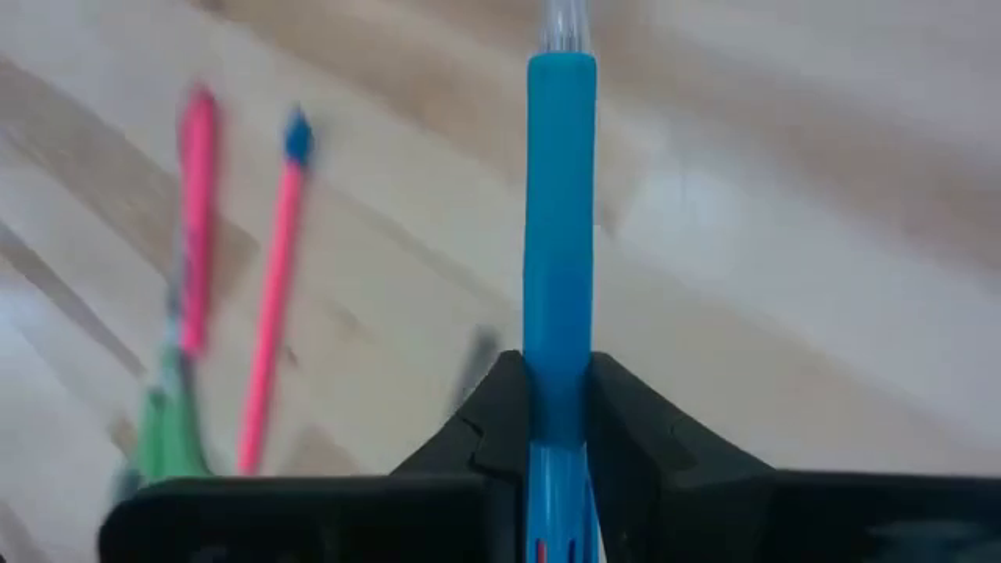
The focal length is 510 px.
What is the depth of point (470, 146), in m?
0.223
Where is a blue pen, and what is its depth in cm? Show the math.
Position in the image: (560, 532)
Edge pixels: (524, 281), (591, 281)
Apparent size = 591 - 524 = 67 px
Actual size ~ 1.3 cm
Depth = focal length * actual size / apparent size = 510 * 1.3 / 67 = 9.9 cm
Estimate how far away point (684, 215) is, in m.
0.191
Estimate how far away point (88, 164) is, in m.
0.300
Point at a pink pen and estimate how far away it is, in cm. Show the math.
Position in the image: (199, 111)
Edge pixels: (197, 86), (197, 354)
Apparent size = 354 - 86 = 268 px
Actual size ~ 14.6 cm
Depth = focal length * actual size / apparent size = 510 * 14.6 / 268 = 27.8 cm
